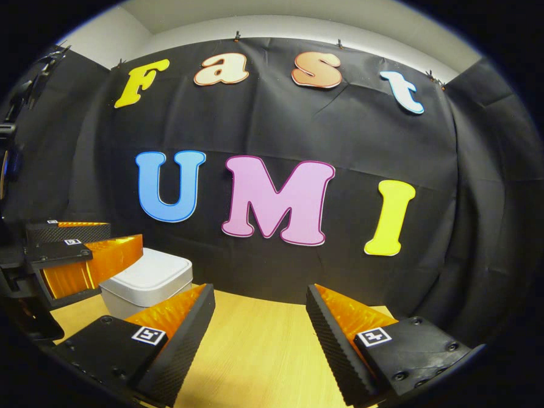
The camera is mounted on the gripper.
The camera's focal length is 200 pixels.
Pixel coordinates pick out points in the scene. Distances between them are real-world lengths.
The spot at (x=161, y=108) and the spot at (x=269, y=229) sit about 71.6cm from each other.
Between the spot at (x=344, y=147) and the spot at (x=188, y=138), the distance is 56.2cm.
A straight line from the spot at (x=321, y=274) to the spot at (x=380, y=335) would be 63.8cm long.
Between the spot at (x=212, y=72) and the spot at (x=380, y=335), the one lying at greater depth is the spot at (x=212, y=72).
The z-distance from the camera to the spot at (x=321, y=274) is 64.4cm.
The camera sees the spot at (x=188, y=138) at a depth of 64.7cm.
